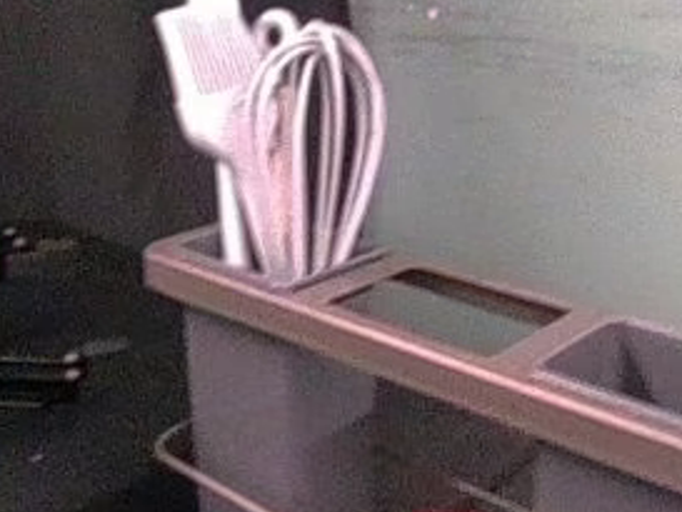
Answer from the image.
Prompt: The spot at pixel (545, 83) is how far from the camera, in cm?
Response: 87.0 centimetres

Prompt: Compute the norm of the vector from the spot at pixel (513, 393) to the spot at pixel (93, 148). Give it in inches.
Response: 29.1 inches

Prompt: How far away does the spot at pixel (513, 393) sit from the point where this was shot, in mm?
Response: 255 millimetres

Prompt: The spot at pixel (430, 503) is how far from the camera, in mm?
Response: 493 millimetres

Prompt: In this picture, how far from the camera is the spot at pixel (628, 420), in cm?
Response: 23.5 centimetres

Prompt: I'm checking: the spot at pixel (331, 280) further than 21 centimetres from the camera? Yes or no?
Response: yes

